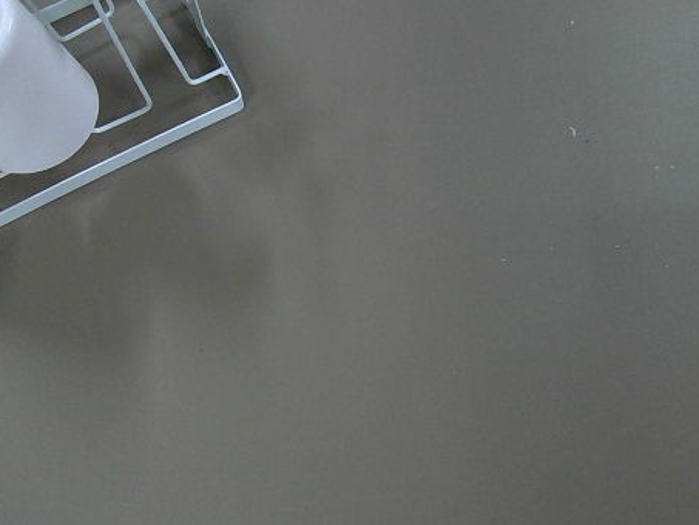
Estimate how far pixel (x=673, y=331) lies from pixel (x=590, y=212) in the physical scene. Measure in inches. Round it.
4
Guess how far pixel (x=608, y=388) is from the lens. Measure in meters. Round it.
0.44
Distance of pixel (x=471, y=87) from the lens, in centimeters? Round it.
50
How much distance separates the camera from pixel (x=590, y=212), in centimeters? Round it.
47
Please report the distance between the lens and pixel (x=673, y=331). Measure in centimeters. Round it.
45
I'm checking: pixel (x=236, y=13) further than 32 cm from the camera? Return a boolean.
True
